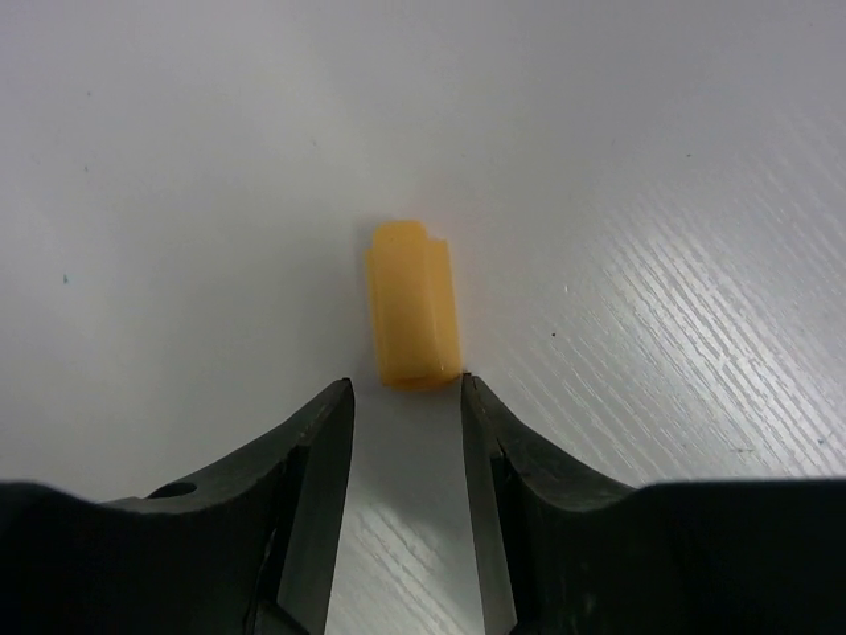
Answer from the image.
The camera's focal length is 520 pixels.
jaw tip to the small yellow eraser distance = 1.3 inches
